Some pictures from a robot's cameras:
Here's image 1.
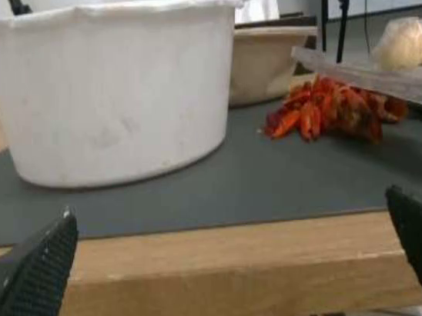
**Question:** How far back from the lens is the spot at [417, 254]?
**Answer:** The z-distance from the camera to the spot at [417, 254] is 103 mm.

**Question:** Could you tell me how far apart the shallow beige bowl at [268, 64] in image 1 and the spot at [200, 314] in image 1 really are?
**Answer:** The estimated distance from the spot at [200, 314] in image 1 to the shallow beige bowl at [268, 64] in image 1 is 343 mm.

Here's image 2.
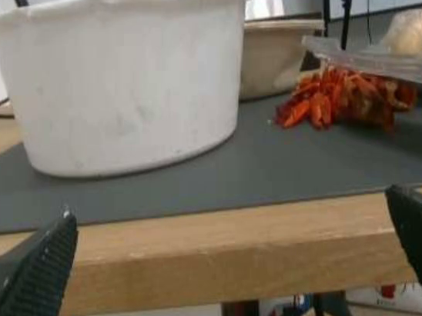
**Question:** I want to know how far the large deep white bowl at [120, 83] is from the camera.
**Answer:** Along the camera's viewing axis, the large deep white bowl at [120, 83] is 249 mm out.

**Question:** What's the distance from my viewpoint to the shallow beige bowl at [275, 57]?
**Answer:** The z-distance from the camera to the shallow beige bowl at [275, 57] is 467 mm.

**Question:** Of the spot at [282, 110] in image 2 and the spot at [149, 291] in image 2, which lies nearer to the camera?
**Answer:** Between the spot at [282, 110] in image 2 and the spot at [149, 291] in image 2, the one closer to the camera is the spot at [149, 291] in image 2.

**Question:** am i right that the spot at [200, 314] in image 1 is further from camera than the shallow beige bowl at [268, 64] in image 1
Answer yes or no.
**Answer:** no

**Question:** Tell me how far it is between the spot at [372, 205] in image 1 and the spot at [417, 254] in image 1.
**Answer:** The real-world distance between the spot at [372, 205] in image 1 and the spot at [417, 254] in image 1 is approximately 93 mm.

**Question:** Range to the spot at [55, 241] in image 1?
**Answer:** The spot at [55, 241] in image 1 sits 101 mm from the camera.

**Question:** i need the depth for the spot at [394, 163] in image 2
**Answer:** The camera sees the spot at [394, 163] in image 2 at a depth of 221 mm.

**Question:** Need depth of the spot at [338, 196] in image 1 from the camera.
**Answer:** Seen from the camera, the spot at [338, 196] in image 1 lies at a depth of 209 mm.

